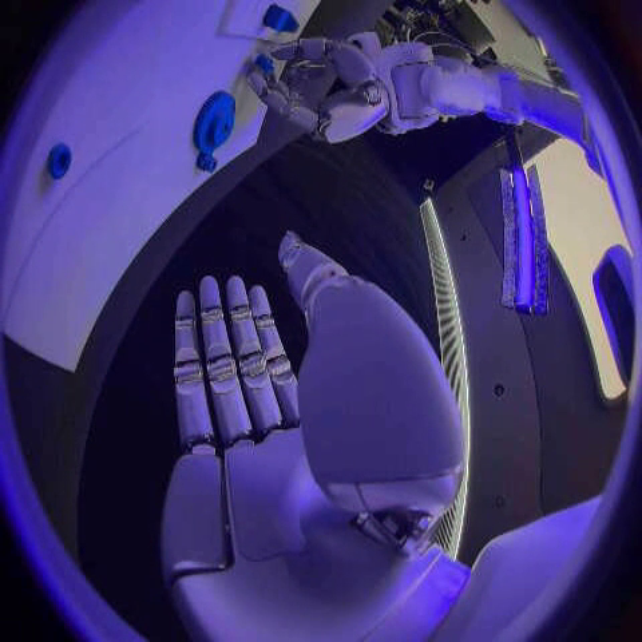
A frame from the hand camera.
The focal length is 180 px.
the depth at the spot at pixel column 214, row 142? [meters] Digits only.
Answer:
0.143
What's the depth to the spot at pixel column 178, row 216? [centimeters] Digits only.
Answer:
18.5
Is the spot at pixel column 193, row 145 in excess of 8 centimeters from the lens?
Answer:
Yes.
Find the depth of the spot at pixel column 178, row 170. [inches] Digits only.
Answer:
5.2
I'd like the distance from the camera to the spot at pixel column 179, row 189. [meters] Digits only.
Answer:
0.152
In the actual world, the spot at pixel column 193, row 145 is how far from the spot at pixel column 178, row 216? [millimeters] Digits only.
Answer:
85
